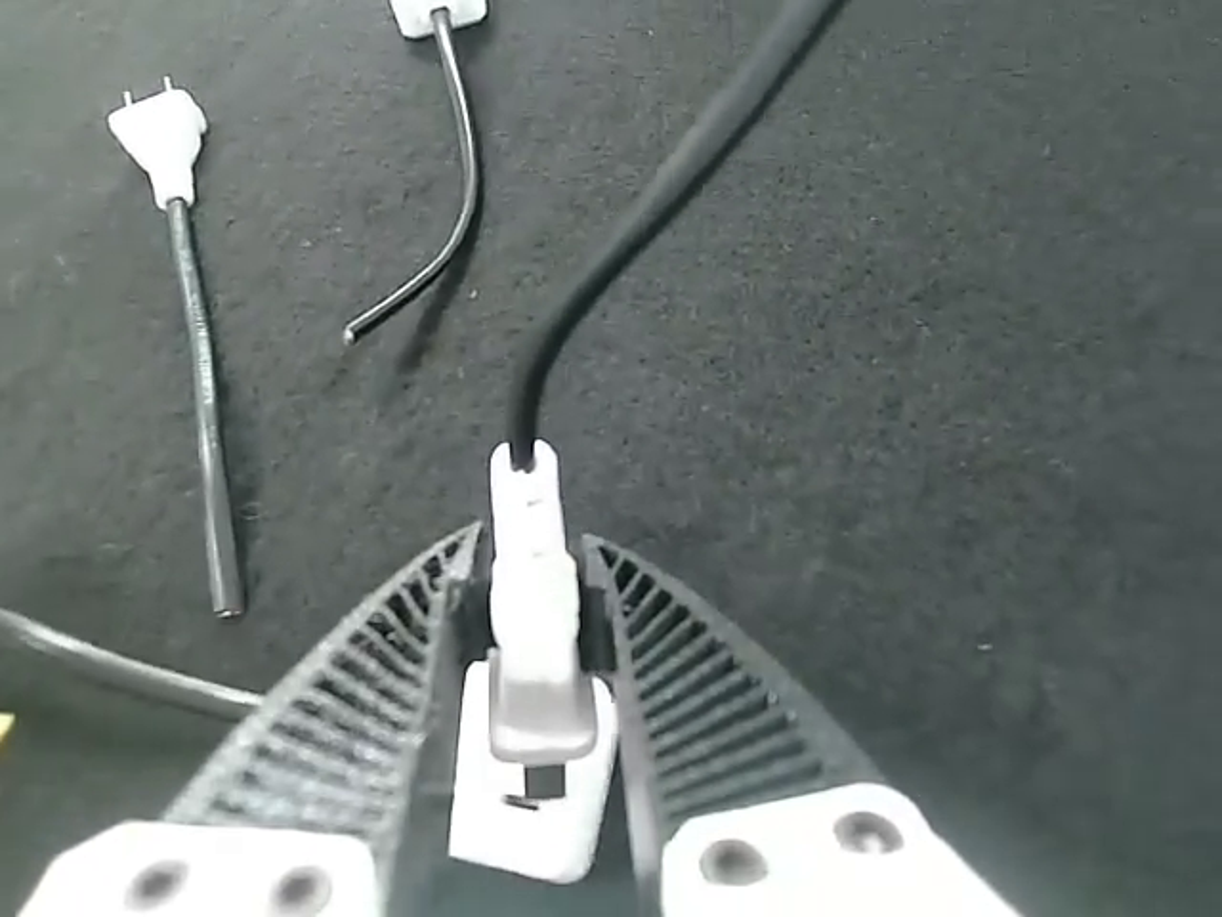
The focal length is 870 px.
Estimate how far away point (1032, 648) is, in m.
0.145
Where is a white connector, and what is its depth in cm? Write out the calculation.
Pixel: (159, 128)
Edge pixels: (136, 161), (204, 119)
Span in pixels = √((204 − 136)² + (161 − 119)²) = 80 px
True span ≈ 2.3 cm
Depth = focal length × true span / span in pixels = 870 × 2.3 / 80 = 25.0 cm
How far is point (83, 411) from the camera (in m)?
0.205
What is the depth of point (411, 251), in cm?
21.8
